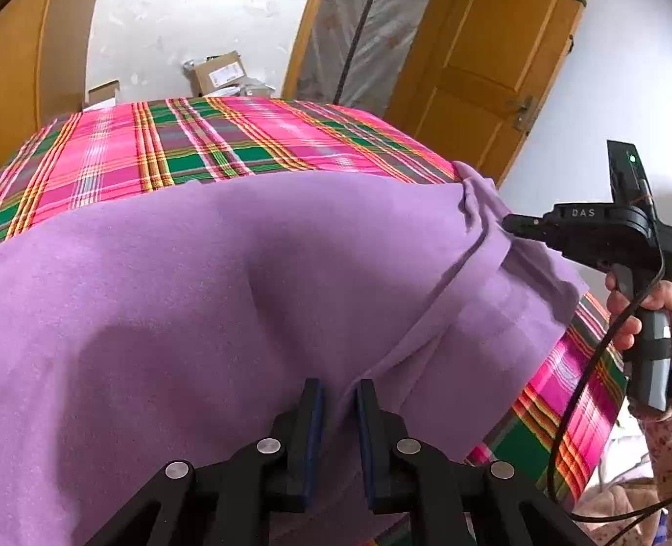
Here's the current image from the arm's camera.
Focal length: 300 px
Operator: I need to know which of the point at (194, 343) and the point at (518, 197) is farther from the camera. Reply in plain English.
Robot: Of the point at (194, 343) and the point at (518, 197), the one with the larger depth is the point at (518, 197).
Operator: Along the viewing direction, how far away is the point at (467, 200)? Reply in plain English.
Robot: The estimated depth of the point at (467, 200) from the camera is 0.302 m.
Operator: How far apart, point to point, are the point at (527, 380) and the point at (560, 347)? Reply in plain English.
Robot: The straight-line distance between the point at (527, 380) and the point at (560, 347) is 0.082 m.
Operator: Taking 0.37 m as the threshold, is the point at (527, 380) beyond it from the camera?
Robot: no
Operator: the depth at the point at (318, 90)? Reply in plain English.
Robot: The range from the camera to the point at (318, 90) is 1.612 m.
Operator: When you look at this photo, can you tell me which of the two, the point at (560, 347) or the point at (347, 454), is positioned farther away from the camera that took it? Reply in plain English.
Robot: Between the point at (560, 347) and the point at (347, 454), the one lying at greater depth is the point at (560, 347).
